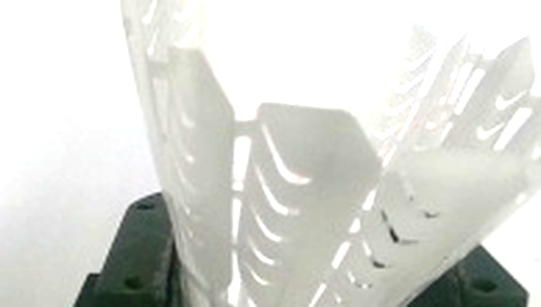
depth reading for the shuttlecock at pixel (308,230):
7 cm
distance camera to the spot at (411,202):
6 cm
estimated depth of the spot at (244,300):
7 cm
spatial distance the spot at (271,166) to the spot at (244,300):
2 cm
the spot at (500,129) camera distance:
10 cm
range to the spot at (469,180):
6 cm
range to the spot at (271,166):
6 cm
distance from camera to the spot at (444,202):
6 cm
